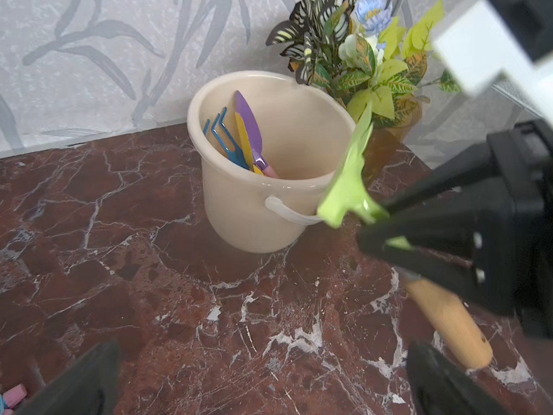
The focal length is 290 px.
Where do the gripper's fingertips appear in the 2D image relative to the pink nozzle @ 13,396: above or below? above
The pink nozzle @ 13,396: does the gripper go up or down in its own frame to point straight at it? down
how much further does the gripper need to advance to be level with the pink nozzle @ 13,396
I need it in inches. 4.4 in
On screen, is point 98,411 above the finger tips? no
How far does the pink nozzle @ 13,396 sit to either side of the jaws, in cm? left 24.6 cm
